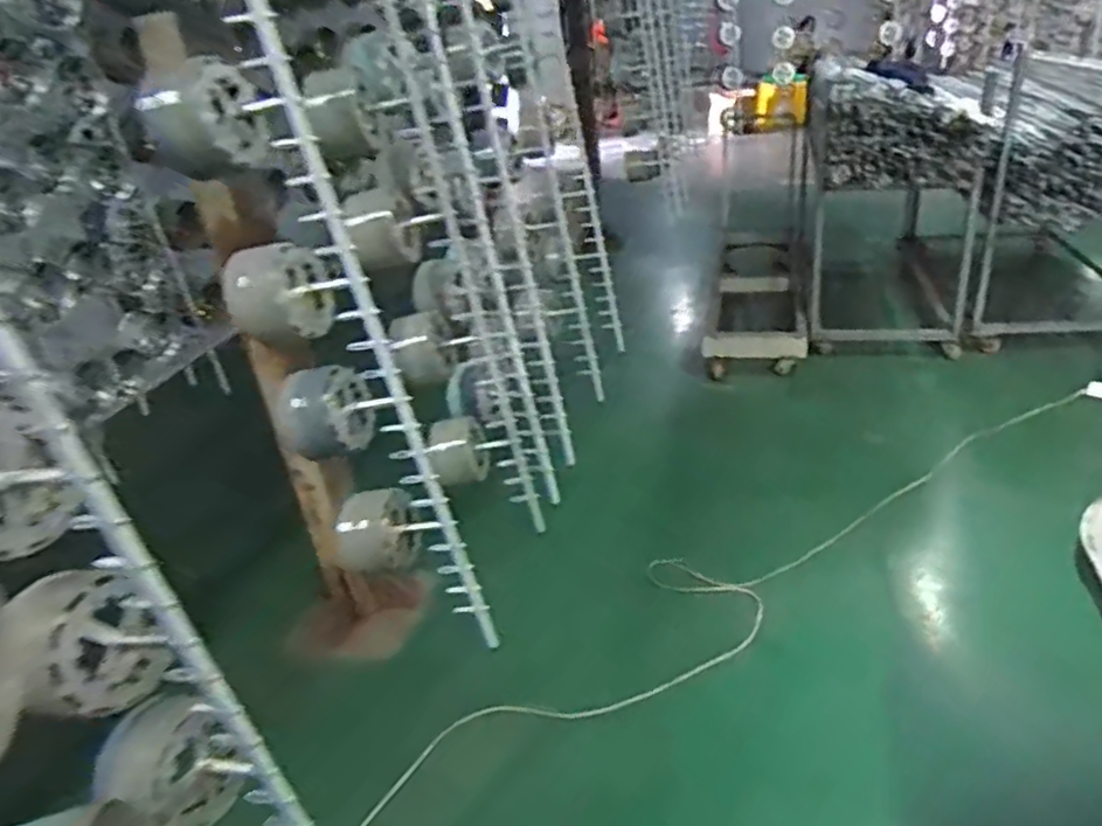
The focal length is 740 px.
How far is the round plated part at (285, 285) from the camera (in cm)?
103.8
